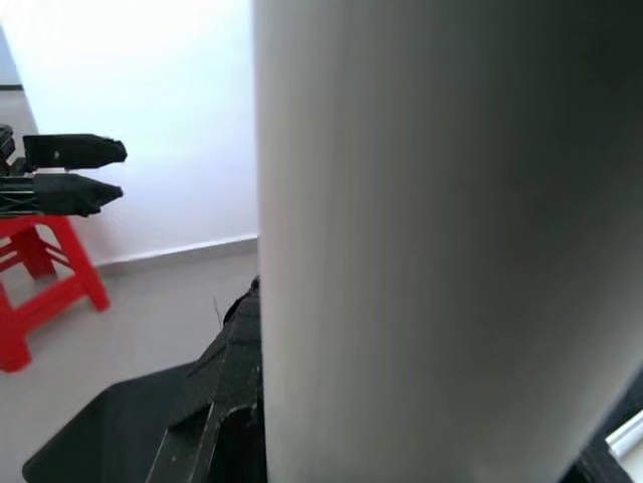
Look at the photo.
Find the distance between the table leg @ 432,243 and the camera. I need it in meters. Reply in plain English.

Seen from the camera, the table leg @ 432,243 lies at a depth of 0.044 meters.

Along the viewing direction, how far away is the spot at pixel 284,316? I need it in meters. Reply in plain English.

The scene depth at the spot at pixel 284,316 is 0.058 meters.

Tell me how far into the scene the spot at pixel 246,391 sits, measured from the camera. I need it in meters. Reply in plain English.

Relative to the camera, the spot at pixel 246,391 sits at a depth of 0.064 meters.

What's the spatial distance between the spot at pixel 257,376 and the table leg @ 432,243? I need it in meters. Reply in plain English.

The segment joining the spot at pixel 257,376 and the table leg @ 432,243 has a length of 0.039 meters.

